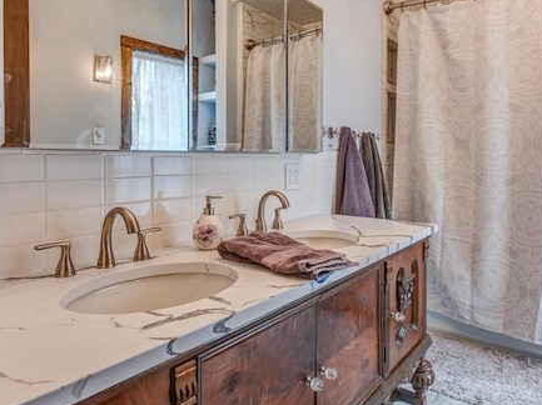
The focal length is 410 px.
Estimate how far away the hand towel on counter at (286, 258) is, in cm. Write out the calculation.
Endpoints: (217, 247), (354, 263)
Physical span ≈ 33.8 cm
Span in the image = sqrt((354 - 217)^2 + (263 - 247)^2) = 138 px
Depth = focal length * physical span / span in the image = 410 * 33.8 / 138 = 100.4 cm
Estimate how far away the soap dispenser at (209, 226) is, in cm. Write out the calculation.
Endpoints: (207, 195), (207, 250)
Physical span ≈ 15.8 cm
Span in the image = 250 - 195 = 55 px
Depth = focal length * physical span / span in the image = 410 * 15.8 / 55 = 117.8 cm
